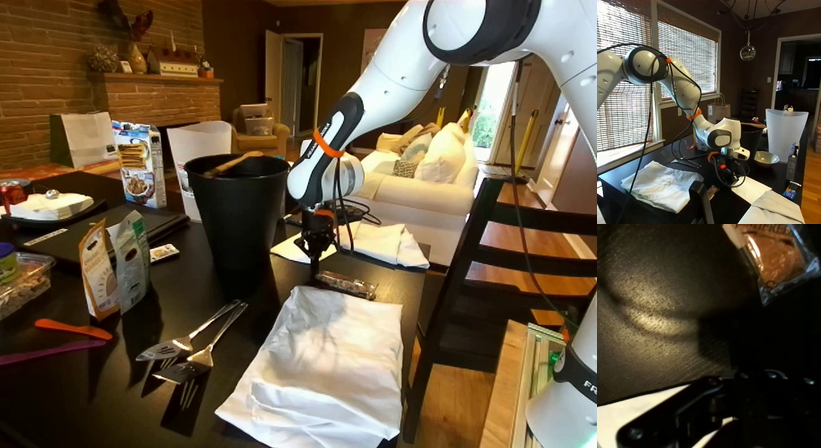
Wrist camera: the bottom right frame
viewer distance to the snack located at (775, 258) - 5.3 inches
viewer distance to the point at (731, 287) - 6.1 inches
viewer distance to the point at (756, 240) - 5.2 inches
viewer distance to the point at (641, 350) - 6.7 inches
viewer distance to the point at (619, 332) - 6.6 inches
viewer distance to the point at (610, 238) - 5.8 inches
